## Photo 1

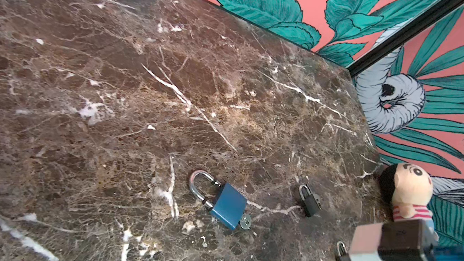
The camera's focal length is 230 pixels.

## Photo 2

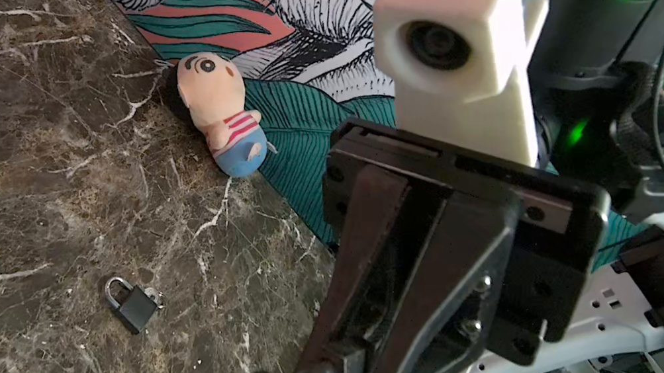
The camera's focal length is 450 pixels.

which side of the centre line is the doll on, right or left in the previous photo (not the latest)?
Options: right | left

right

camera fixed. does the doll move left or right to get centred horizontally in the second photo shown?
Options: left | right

right

